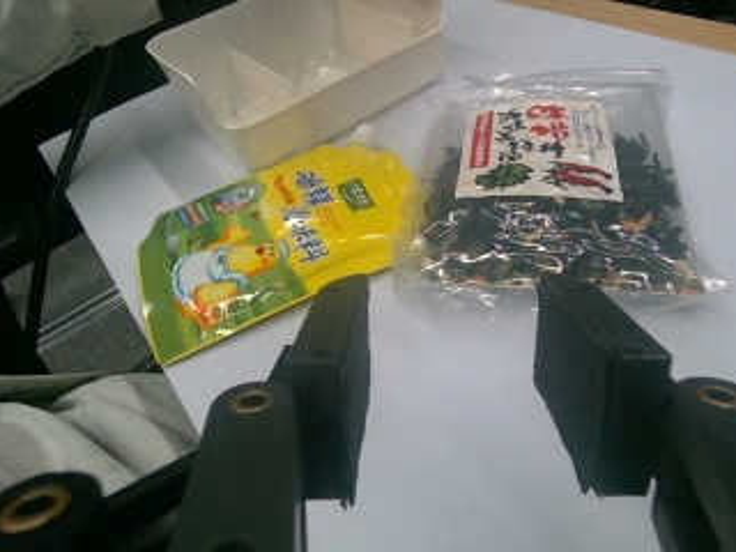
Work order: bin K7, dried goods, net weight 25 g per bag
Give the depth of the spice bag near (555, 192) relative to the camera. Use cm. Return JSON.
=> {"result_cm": 29.2}
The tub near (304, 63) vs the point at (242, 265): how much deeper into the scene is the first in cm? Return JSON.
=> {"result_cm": 19.6}
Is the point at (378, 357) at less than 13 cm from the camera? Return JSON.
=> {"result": false}
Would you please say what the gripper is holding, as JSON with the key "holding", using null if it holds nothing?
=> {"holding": null}
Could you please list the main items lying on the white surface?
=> Yellow pouch, clear bag, whitish container
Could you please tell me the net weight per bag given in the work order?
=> The net weight is 25 g per bag.
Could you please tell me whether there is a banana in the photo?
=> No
